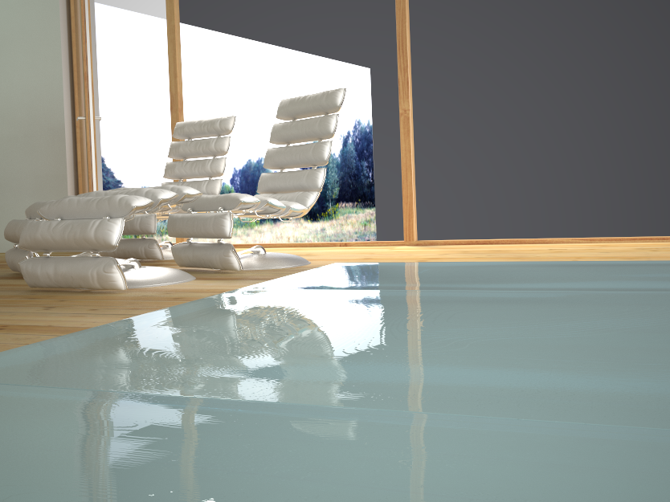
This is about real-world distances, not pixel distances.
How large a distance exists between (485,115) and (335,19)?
4.31ft

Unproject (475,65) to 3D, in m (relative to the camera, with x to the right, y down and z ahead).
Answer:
(0.95, -1.26, 4.77)

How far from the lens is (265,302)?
7.98ft

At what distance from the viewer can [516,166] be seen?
473 cm

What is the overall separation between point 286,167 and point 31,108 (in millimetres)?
2984

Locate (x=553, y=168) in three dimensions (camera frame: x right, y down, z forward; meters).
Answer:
(1.44, -0.54, 4.64)

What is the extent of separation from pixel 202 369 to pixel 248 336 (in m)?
0.35

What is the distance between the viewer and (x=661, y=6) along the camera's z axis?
433 cm

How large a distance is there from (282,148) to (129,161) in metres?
18.7

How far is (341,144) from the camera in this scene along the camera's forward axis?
5156 mm

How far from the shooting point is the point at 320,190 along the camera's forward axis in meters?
3.86

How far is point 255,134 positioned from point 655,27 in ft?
9.36

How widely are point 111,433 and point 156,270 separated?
218 centimetres

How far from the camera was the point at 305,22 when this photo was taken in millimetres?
5180

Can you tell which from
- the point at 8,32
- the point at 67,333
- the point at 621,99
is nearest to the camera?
the point at 67,333

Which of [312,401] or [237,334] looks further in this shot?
[237,334]

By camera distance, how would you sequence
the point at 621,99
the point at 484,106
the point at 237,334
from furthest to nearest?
the point at 484,106 > the point at 621,99 > the point at 237,334

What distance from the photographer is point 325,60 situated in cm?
515

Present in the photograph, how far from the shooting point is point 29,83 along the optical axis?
19.5 ft

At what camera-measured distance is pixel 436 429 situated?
1.04 m

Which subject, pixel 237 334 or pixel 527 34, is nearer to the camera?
pixel 237 334

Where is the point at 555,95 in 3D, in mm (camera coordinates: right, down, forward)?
(1445, -1015, 4599)
